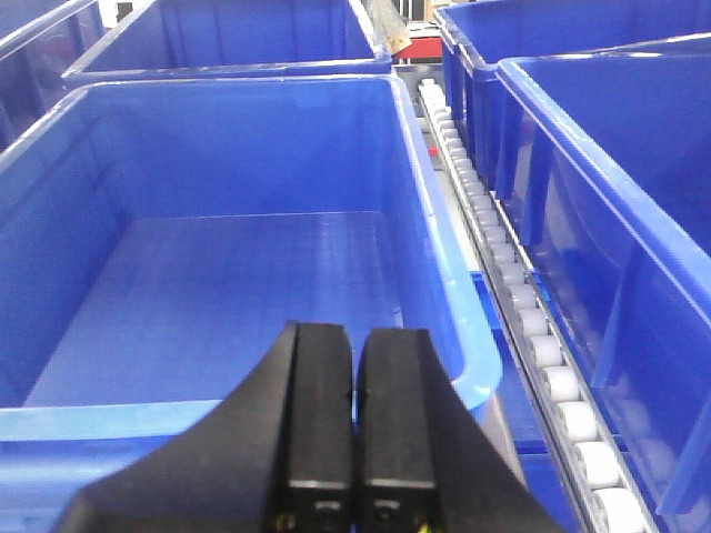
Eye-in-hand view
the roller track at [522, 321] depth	0.49 m.
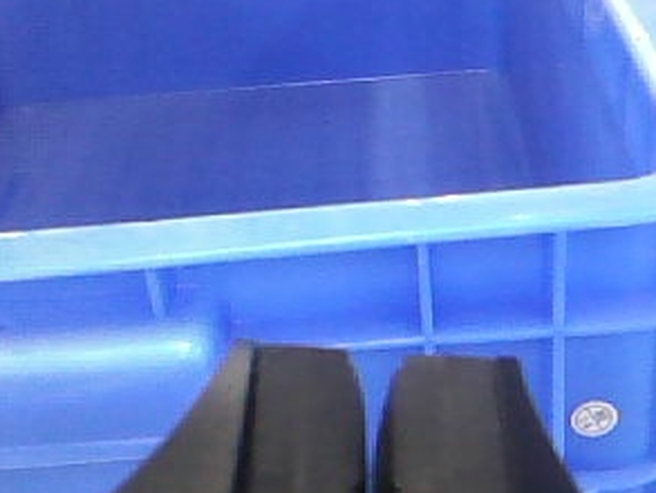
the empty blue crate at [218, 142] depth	0.57 m.
